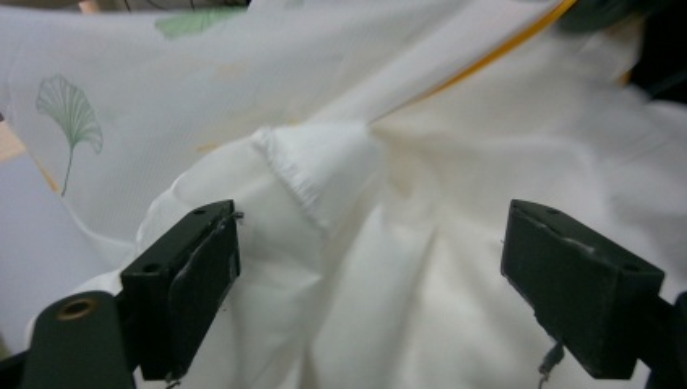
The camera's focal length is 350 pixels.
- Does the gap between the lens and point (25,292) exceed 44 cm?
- no
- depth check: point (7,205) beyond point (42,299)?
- yes
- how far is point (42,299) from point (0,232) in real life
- 7.2 cm
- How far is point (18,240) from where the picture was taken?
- 24.1 cm
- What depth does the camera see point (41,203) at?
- 26.1 cm
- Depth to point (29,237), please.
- 24.3 cm
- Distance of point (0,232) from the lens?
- 24.5 cm
